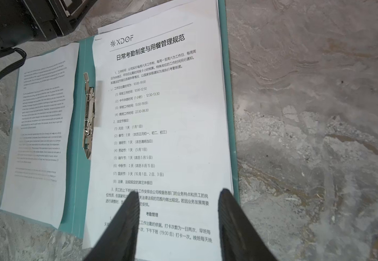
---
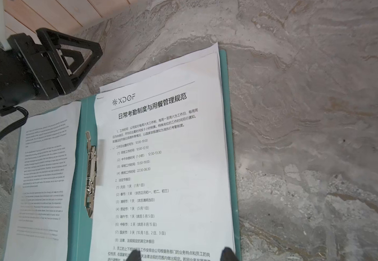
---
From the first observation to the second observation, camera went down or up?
Up
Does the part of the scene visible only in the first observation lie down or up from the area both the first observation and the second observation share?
Down
